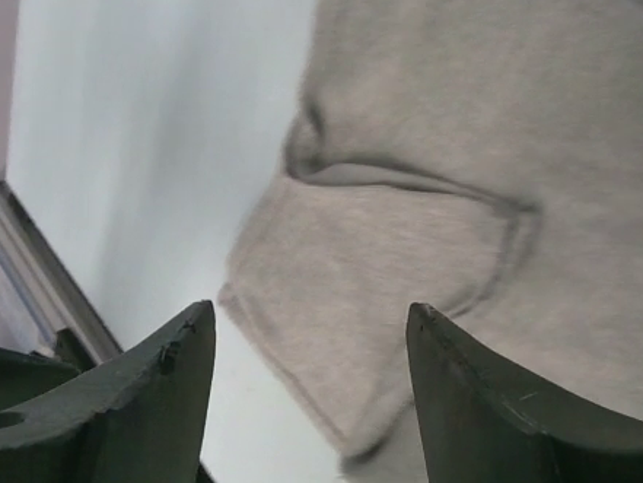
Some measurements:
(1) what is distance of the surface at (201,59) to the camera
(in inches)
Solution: Approximately 13.1 inches
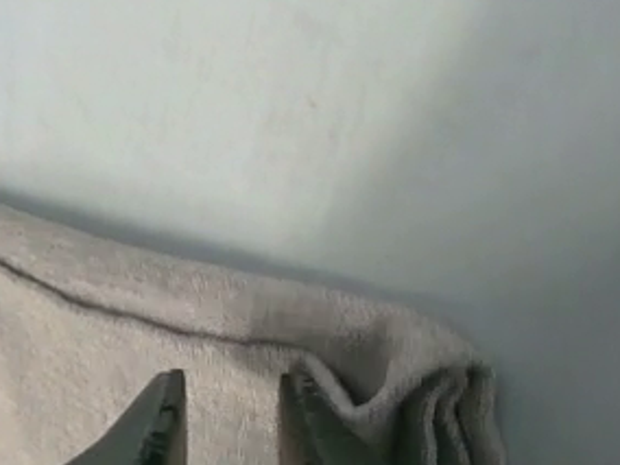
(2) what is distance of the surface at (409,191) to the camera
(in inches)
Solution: Approximately 5.6 inches
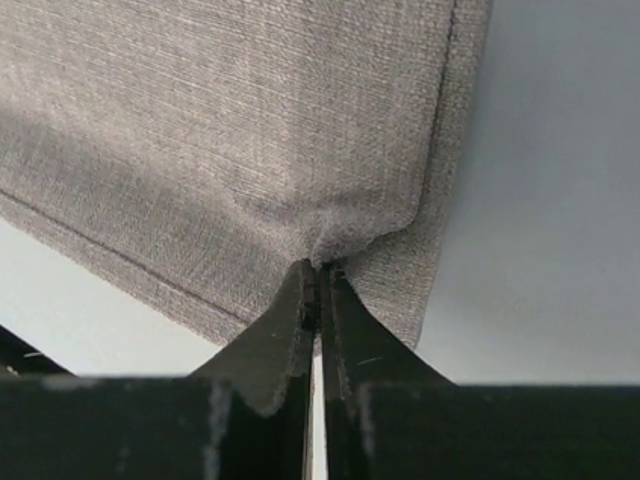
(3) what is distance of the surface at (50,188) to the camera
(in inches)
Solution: Approximately 8.8 inches
